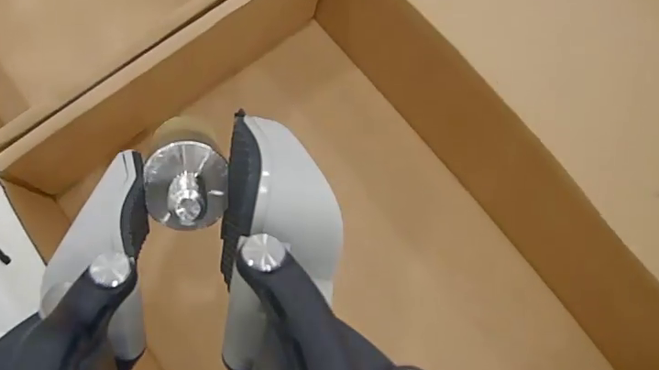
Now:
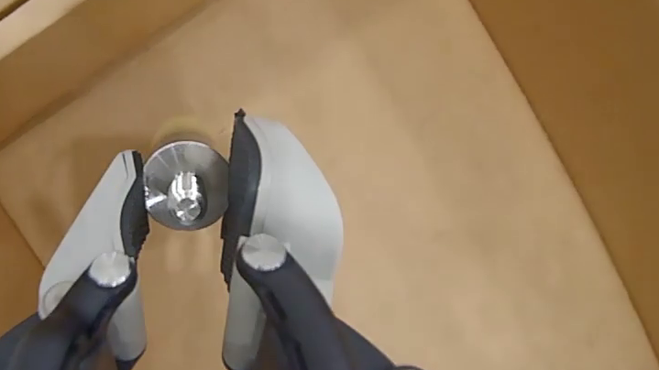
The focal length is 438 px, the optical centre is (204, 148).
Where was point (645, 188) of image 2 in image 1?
[500, 175]
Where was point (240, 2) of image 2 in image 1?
[227, 90]
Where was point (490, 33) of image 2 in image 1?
[387, 97]
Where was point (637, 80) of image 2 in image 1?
[463, 103]
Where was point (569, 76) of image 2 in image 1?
[434, 112]
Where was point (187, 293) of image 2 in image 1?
[201, 286]
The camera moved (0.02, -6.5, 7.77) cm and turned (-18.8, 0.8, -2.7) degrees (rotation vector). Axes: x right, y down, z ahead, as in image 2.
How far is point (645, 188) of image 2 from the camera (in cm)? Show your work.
Same point in image 1: (500, 175)
Lens distortion: too large to triangulate
Depth by eye ≈ 13.9 cm
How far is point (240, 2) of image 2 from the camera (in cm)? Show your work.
Same point in image 1: (227, 90)
Lens distortion: small
Corrected for the turn = (227, 90) rotated by (18.8, -0.8, 2.7) degrees = (230, -68)
Disparity in y = -68 − 2 = -70 px
Pixels from centre = -68 − 148 = -216 px
Depth = (focal length × move down − pixels from centre × move ahead) ÷ disparity = (438 × (-6.5) − (-216) × 7.77) ÷ (-70) = (-2847 − (-1678.32)) ÷ (-70) = -1168.68 ÷ (-70) = 16.7 cm
